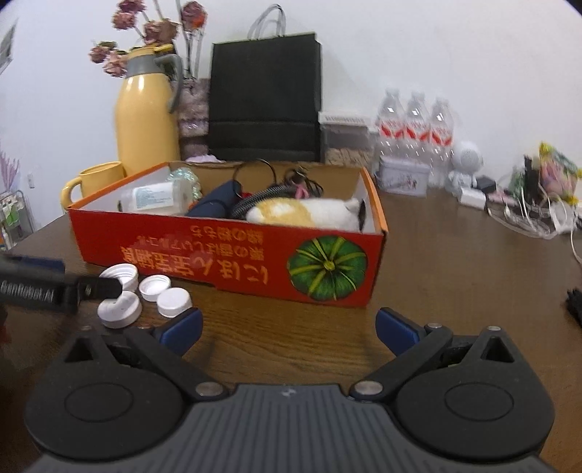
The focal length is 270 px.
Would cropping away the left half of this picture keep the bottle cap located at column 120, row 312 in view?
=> no
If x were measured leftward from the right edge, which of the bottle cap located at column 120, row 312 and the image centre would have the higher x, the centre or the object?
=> the object
